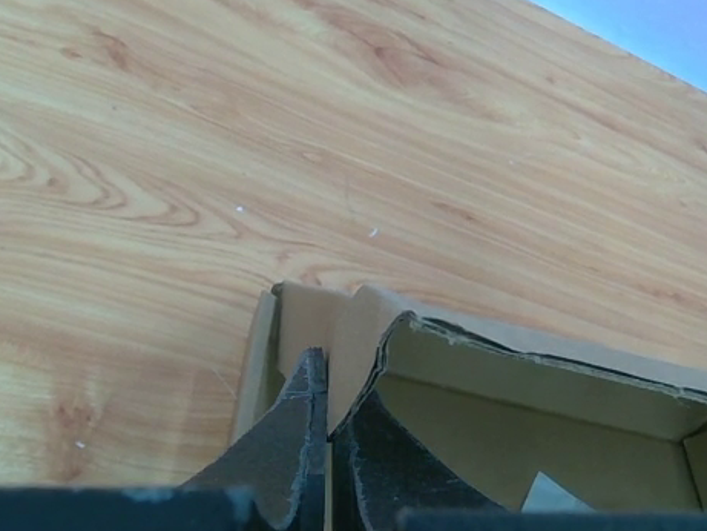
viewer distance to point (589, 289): 36.0 cm
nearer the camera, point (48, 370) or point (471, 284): point (48, 370)
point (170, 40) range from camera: 32.2 cm
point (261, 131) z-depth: 31.6 cm
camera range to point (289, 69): 35.0 cm
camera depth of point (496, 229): 35.3 cm
